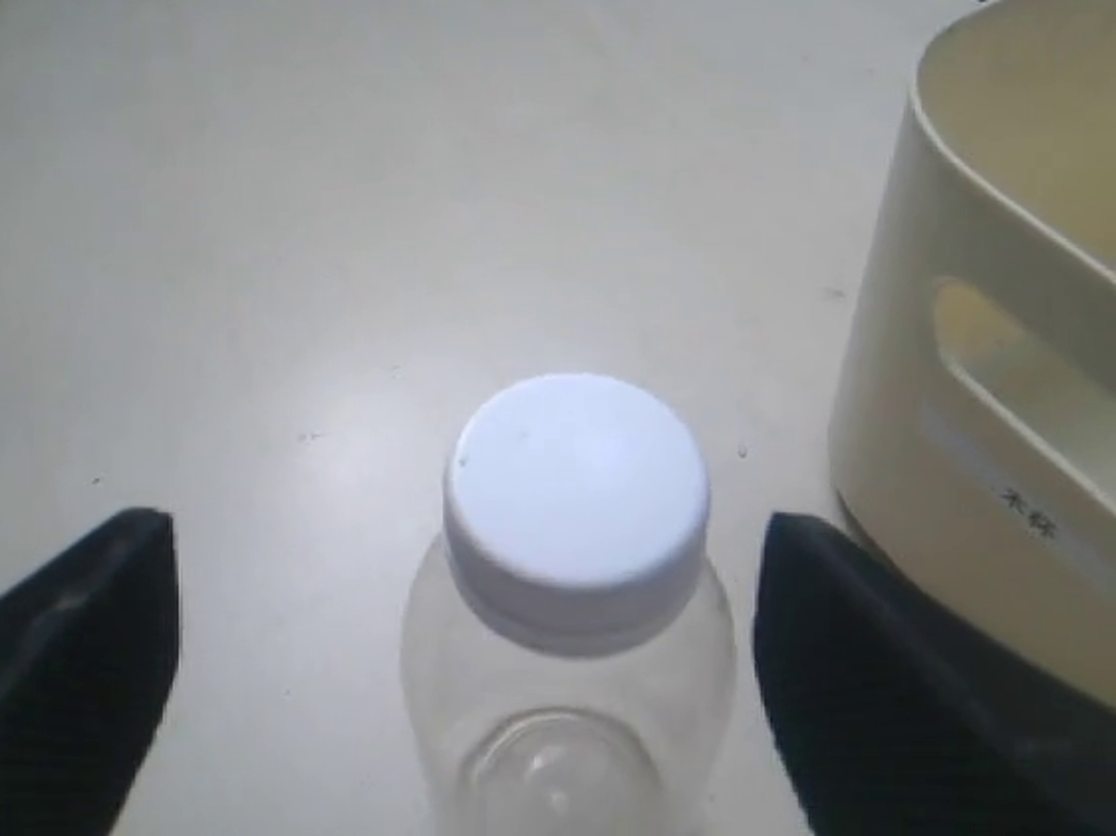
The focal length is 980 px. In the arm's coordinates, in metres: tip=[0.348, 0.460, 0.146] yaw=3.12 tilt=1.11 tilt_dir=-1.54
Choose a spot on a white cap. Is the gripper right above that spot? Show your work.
White cap: at (578, 485)
Going straight down, the gripper lands at: (487, 674)
Gap right in the image ≈ 0.014 m
Gap up in the image ≈ 0.016 m
Image right, in the arm's axes = (cos(yaw), sin(yaw)) = (cos(3.12), sin(3.12)) = (-1.000, 0.022)
Image up, in the arm's axes = (-sin(yaw), cos(yaw)) = (-0.022, -1.000)
Move = gap right × image right + gap up × image up = 0.014 × (-1.000, 0.022) + 0.016 × (-0.022, -1.000) = (-0.014, -0.016) m
Goal = tip + move = (0.348, 0.460) + (-0.014, -0.016) = (0.334, 0.444) m
Length of the move = √((-0.014)² + (-0.016)²) = 0.021 m
Lined up (within 0.02 m)? 0.021 ≥ 0.02, so no
